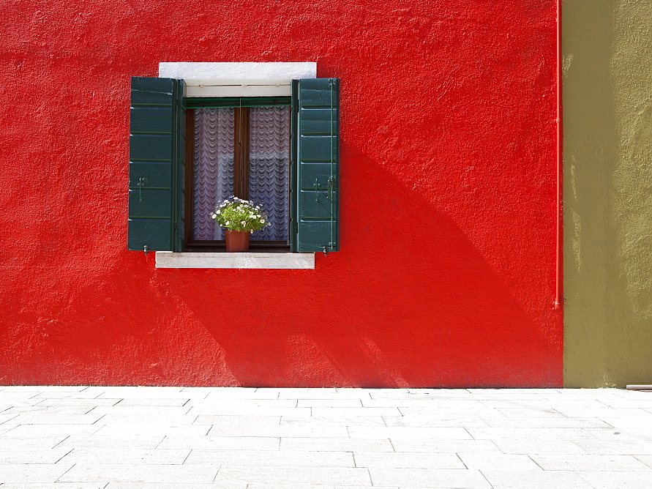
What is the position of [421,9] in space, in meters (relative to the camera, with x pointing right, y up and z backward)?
(0.86, 2.12, -5.85)

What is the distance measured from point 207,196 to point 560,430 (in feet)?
12.0

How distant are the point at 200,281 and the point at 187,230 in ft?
1.92

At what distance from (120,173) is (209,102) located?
1.04 m

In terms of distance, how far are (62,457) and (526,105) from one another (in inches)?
182

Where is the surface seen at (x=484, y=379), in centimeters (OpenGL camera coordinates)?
(141, -121, -579)

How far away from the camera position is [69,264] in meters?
5.85

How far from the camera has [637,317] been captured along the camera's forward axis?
577 centimetres

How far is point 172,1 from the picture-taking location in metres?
5.90

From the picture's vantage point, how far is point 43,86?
5894 millimetres

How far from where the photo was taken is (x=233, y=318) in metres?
5.80

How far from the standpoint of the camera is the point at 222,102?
6.05 meters

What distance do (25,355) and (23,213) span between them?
4.16ft

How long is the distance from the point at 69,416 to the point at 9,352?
1424 millimetres

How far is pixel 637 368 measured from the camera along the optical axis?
5791 millimetres

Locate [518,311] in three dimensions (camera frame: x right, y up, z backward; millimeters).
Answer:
(1717, -597, -5777)

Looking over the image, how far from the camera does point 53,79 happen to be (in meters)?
5.89

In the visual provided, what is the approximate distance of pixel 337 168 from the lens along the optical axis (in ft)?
18.8
